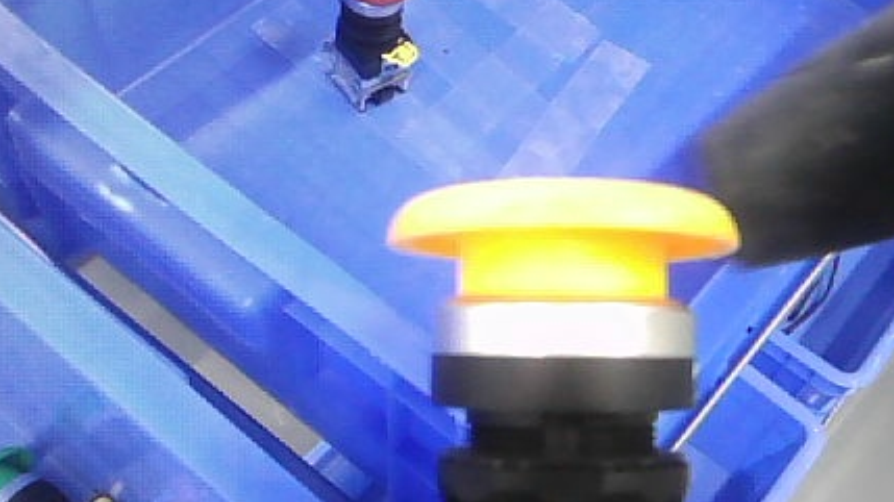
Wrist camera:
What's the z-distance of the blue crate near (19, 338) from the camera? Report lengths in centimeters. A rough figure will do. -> 29 cm
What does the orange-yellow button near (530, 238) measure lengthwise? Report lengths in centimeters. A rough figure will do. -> 4 cm
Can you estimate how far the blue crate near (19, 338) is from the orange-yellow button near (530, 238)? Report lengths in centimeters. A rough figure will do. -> 23 cm
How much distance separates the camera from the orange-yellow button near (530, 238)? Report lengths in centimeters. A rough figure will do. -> 11 cm
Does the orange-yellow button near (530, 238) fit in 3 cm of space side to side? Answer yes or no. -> yes
